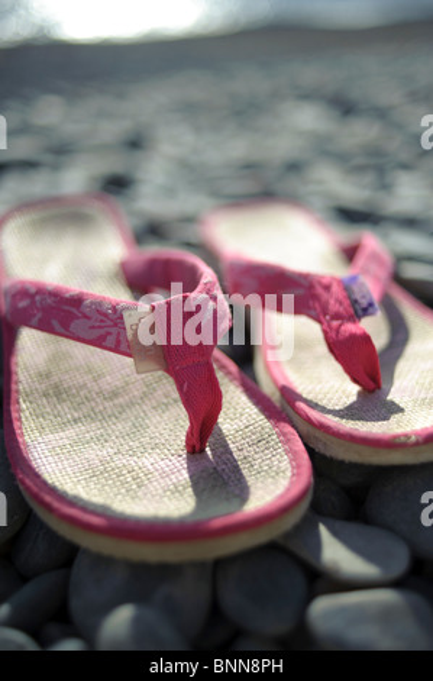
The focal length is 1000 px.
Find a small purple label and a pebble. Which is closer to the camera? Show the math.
Small purple label: at (359, 296), depth: about 39.2 cm
Pebble: at (139, 587), depth: about 31.4 cm
Depths: 31.4 < 39.2
Closer: pebble
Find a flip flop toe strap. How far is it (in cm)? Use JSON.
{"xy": [328, 302], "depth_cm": 38.9}
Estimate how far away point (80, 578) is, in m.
0.320
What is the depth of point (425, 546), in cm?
32.7
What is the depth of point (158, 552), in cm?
30.8
